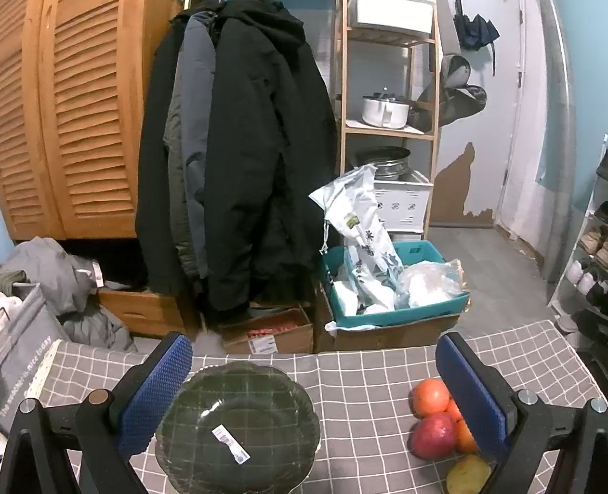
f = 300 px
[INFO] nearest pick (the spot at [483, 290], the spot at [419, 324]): the spot at [419, 324]
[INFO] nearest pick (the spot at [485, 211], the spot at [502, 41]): the spot at [502, 41]
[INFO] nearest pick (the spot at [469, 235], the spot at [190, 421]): the spot at [190, 421]
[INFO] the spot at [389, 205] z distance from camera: 34 inches
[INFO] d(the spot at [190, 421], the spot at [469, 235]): 74 inches
